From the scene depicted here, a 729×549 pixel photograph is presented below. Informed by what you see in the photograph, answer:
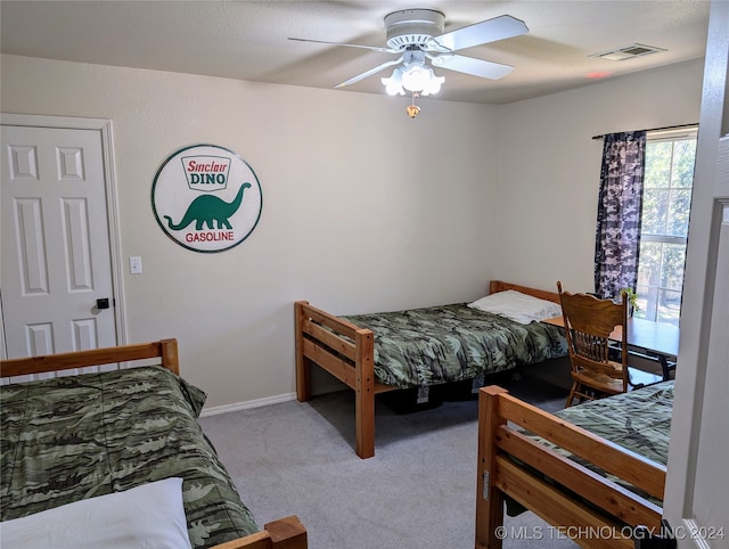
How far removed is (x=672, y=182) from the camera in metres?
3.20

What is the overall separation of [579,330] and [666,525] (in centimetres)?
234

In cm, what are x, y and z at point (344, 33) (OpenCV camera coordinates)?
(-10, -120, 239)

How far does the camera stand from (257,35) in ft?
7.95

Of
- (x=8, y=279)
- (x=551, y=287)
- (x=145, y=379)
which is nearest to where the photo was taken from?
(x=145, y=379)

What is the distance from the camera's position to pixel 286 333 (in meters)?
3.74

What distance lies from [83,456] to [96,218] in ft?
6.27

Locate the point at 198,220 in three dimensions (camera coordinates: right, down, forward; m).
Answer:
(-1.16, -0.38, 3.37)

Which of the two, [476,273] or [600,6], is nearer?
[600,6]

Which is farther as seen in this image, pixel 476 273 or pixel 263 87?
pixel 476 273

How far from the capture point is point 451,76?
3279 millimetres

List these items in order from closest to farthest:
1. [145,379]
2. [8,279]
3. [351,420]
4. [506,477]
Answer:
[506,477] → [145,379] → [8,279] → [351,420]

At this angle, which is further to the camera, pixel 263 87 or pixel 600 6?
pixel 263 87

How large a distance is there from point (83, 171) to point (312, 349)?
6.28 ft

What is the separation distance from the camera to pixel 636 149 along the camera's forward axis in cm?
332

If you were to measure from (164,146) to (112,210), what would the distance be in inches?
21.3

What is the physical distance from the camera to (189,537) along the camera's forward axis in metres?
1.21

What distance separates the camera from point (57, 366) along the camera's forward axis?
238 cm

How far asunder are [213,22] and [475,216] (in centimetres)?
293

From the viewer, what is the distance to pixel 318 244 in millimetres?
3785

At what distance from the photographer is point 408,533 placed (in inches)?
87.2

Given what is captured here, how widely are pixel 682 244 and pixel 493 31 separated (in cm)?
219

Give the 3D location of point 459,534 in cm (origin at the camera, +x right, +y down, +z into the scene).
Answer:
(44, 119, 220)
